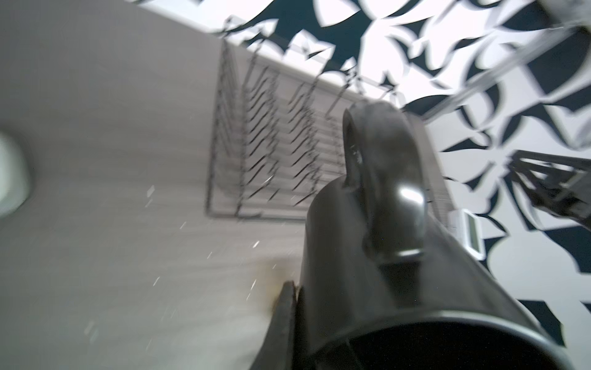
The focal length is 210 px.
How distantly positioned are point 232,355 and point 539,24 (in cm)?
104.7

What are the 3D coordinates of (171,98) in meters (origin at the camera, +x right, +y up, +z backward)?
(-0.242, 0.135, -0.379)

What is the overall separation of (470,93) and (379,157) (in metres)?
0.960

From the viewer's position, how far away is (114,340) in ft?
0.788

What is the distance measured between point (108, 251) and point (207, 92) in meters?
0.300

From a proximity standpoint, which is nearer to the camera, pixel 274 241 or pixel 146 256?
pixel 146 256

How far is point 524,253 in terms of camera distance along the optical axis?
0.600 m

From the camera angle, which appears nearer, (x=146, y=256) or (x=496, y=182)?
(x=146, y=256)

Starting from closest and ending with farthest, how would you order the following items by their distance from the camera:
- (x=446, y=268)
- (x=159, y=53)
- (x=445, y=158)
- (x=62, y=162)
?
(x=446, y=268) → (x=62, y=162) → (x=159, y=53) → (x=445, y=158)

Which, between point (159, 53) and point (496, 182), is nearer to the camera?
point (159, 53)

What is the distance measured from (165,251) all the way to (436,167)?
2.726ft

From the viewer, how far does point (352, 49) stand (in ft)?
1.960

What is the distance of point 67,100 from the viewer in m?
0.304

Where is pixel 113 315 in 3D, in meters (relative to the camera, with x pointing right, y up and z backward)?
(-0.228, -0.155, -0.247)

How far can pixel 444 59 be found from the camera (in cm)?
65.8

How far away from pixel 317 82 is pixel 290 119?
0.184 meters

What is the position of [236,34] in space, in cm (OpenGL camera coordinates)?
(-17.1, 34.0, -52.7)

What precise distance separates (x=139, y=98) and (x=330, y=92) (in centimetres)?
46.7

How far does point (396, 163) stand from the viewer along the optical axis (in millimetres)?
61

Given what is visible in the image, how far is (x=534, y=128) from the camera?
609 millimetres

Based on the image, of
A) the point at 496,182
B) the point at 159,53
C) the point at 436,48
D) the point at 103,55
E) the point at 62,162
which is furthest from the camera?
the point at 496,182

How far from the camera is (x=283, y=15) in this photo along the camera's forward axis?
19.82 inches

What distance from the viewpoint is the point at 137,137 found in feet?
1.079
